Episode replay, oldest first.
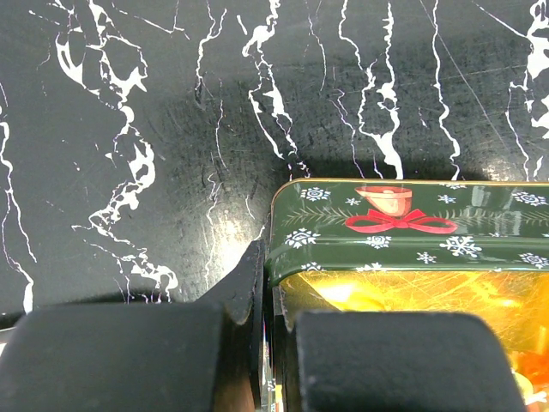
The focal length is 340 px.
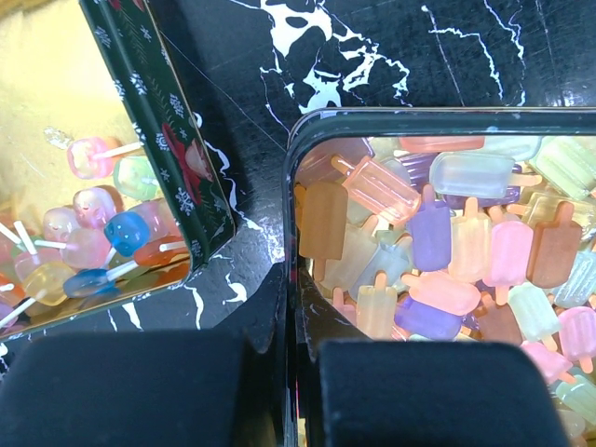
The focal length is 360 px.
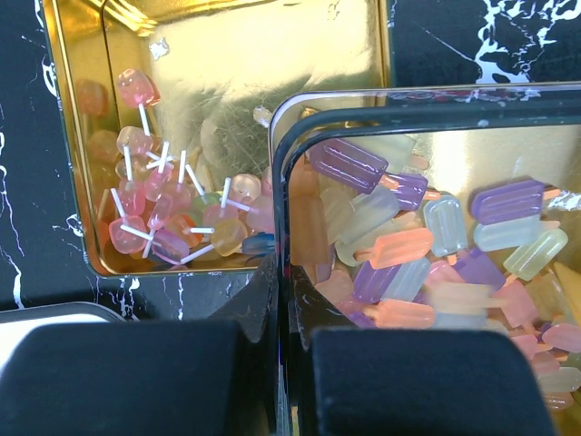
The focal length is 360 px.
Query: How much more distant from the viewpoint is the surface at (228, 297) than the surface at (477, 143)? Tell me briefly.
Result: Approximately 10.3 cm.
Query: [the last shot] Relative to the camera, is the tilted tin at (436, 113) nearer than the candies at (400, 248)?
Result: yes
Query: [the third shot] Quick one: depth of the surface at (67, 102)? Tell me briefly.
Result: The depth is 21.2 cm.
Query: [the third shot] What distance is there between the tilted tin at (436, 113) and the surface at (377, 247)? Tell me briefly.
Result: Around 6.9 cm.
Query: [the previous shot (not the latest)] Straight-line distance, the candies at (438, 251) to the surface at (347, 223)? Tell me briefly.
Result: ~3.8 cm
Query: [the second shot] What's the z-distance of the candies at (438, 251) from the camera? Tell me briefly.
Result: The candies at (438, 251) sits about 14.3 cm away.
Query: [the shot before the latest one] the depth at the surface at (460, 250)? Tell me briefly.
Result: 14.2 cm, roughly.
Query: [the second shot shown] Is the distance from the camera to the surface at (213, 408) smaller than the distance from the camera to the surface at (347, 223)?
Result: yes
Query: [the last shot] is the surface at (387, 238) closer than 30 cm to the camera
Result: yes
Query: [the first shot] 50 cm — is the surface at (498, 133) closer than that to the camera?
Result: yes
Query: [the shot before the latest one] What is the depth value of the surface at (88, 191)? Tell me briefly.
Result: Its depth is about 18.5 cm.
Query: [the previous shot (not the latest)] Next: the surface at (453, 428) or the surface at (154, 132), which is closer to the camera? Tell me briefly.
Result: I'd say the surface at (453, 428).
